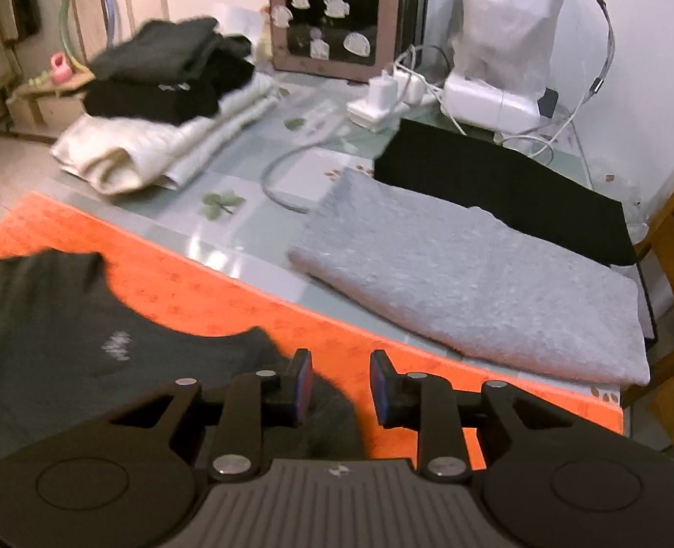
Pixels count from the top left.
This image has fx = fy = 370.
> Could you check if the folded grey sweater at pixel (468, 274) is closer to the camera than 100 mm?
no
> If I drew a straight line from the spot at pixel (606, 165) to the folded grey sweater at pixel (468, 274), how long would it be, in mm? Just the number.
769
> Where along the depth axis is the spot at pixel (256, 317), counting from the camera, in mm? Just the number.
288
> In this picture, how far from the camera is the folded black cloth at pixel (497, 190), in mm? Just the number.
337
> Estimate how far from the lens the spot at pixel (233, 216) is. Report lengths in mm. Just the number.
372
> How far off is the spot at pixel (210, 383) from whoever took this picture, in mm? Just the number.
245
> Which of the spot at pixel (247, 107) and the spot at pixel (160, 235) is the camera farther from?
spot at pixel (247, 107)
